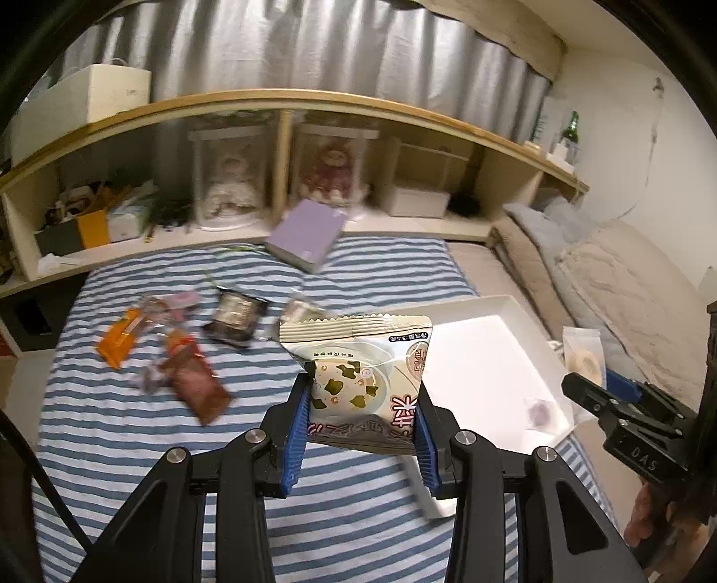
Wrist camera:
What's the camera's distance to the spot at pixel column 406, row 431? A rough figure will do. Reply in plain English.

The camera sees the spot at pixel column 406, row 431 at a depth of 104 mm.

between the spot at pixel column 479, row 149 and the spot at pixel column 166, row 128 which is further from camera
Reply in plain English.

Of the spot at pixel column 479, row 149 and the spot at pixel column 166, row 128, the one sitting further away is the spot at pixel column 479, row 149.

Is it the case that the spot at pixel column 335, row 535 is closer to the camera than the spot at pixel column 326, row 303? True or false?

true

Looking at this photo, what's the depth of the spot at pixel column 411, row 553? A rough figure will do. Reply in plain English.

The picture puts the spot at pixel column 411, row 553 at a depth of 233 mm.

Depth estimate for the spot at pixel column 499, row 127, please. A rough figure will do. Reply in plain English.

The picture puts the spot at pixel column 499, row 127 at a depth of 781 mm.

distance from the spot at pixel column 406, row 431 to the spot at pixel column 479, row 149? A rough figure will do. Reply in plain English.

Straight-line distance, the spot at pixel column 406, row 431 to the spot at pixel column 479, row 149: 983 mm.

